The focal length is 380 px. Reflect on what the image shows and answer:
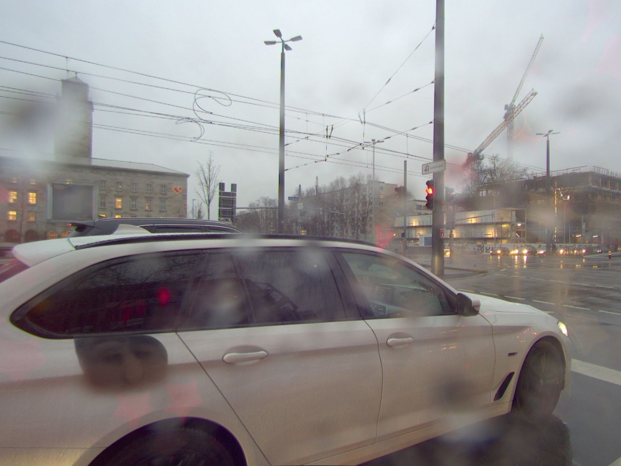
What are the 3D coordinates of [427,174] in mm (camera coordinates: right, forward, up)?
(4566, 14717, 2177)

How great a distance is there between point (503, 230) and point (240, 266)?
82.3m

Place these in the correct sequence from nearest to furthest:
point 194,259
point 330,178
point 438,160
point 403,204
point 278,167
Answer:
point 194,259 < point 438,160 < point 403,204 < point 330,178 < point 278,167

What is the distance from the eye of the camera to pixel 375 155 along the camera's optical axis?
49.5ft

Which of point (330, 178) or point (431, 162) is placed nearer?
point (431, 162)

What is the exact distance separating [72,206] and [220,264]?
5372 centimetres

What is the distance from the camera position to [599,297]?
915 cm

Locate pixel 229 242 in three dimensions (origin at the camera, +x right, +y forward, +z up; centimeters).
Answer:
(-45, 211, -5)

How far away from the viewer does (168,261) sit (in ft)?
6.57

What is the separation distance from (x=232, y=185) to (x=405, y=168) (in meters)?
30.6

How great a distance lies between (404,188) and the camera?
1593 centimetres

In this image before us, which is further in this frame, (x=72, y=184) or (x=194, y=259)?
(x=72, y=184)

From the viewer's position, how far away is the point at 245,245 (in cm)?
213

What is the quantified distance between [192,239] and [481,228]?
81910 millimetres

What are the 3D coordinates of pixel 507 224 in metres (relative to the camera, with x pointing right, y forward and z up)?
(39.53, 75.76, 1.71)

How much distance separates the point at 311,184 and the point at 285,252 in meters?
21.3

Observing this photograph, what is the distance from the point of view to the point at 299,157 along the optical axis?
912 inches

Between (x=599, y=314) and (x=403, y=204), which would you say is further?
(x=403, y=204)

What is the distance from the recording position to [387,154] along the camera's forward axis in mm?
14984

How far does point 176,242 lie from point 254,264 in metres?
0.45

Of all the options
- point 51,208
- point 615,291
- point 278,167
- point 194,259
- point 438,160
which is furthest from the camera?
point 51,208

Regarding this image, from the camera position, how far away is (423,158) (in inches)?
585

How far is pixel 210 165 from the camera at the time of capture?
2276 centimetres
